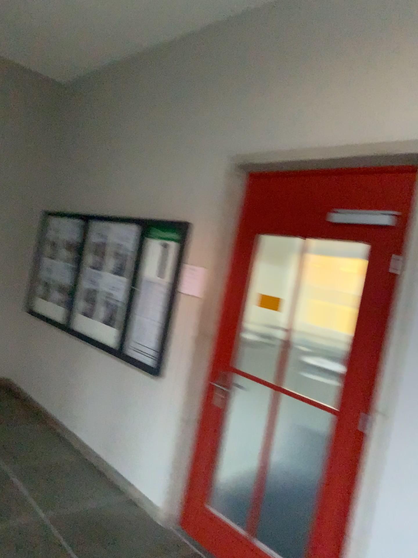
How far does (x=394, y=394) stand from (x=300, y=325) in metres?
0.68

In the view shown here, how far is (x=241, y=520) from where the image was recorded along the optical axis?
8.85 feet

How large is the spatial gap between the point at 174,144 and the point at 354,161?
1.63 metres

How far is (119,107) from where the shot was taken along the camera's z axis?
4332 millimetres

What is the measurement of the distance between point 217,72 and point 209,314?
1.75m

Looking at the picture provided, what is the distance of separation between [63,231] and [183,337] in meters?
2.27

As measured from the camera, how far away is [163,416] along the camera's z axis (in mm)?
3229

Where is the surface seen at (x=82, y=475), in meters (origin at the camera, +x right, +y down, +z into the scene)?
(-0.94, 1.52, 3.46)

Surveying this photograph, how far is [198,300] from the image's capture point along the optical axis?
311 cm

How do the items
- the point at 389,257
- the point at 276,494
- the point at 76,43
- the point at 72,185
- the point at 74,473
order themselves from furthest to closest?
the point at 72,185
the point at 76,43
the point at 74,473
the point at 276,494
the point at 389,257

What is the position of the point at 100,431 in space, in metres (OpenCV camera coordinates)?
(-0.89, 1.30, 3.78)

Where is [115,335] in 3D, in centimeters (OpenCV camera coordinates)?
(-77, 52, 380)

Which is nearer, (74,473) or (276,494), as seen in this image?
(276,494)

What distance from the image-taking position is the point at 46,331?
15.8 feet

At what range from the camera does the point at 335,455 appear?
7.47ft

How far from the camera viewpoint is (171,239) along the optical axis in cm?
342

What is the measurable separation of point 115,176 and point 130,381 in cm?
185

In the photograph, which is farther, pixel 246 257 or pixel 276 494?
pixel 246 257

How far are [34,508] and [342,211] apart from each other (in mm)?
2598

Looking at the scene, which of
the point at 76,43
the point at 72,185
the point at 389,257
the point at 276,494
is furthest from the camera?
the point at 72,185

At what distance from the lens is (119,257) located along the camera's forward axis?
394 centimetres

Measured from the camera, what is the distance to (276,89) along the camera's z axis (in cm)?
288

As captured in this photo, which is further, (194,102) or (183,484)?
(194,102)
